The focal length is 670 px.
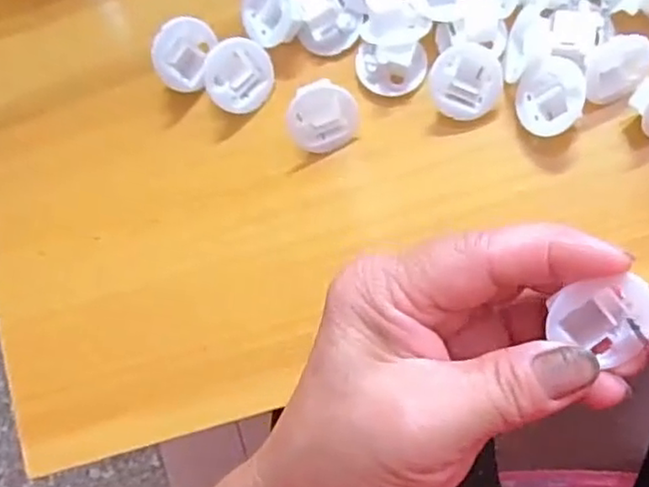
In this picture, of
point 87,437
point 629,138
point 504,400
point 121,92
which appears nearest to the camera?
point 504,400

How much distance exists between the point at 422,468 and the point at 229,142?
213mm

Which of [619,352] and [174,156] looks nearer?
[619,352]

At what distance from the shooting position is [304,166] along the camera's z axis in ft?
1.080

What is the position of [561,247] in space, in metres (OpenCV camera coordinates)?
(0.065, 0.001, 0.176)

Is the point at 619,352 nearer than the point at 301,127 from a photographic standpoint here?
Yes

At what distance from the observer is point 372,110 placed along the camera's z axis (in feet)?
1.072

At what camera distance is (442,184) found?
0.311 m

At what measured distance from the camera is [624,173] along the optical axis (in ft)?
0.961

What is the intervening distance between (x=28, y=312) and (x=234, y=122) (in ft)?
0.437

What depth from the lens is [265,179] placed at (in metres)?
0.334

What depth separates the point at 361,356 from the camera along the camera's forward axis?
187 millimetres

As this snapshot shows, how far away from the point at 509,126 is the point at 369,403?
17.7 cm

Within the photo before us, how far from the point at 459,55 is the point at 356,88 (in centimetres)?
5.3

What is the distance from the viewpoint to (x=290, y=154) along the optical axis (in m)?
0.334

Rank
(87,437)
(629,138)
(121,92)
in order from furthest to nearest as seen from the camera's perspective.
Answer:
(121,92) > (87,437) > (629,138)

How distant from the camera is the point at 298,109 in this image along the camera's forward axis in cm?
31.4

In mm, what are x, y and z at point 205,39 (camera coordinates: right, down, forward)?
(-53, -95, 337)

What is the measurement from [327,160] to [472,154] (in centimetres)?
6.9

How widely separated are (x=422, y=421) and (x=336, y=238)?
157mm

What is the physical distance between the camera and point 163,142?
0.351 m

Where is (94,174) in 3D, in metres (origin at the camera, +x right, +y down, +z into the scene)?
(-0.108, -0.032, 0.352)
